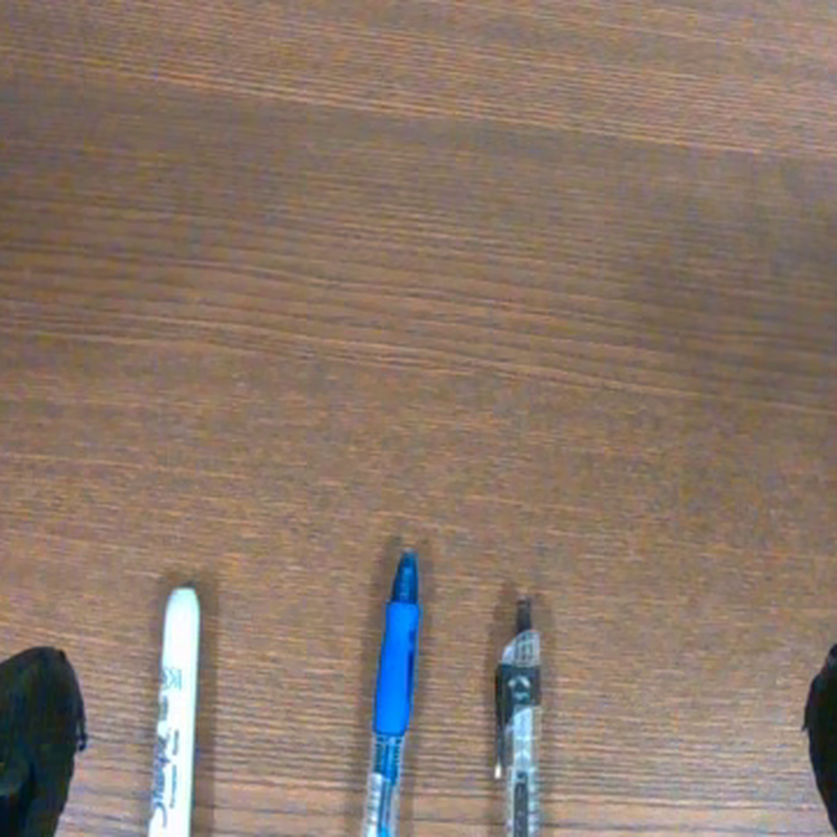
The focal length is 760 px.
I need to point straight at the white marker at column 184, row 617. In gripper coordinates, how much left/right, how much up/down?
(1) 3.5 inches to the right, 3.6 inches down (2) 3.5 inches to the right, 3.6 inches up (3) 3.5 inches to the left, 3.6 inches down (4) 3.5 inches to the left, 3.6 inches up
(3) 3.5 inches to the left, 3.6 inches down
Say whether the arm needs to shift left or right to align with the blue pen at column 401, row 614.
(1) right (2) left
(2) left
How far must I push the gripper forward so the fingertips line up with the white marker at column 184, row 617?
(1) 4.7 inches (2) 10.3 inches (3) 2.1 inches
(1) 4.7 inches
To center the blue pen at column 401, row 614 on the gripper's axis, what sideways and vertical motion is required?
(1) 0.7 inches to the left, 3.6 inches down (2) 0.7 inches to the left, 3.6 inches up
(1) 0.7 inches to the left, 3.6 inches down
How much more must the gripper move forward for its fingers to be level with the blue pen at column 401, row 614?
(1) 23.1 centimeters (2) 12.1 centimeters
(2) 12.1 centimeters
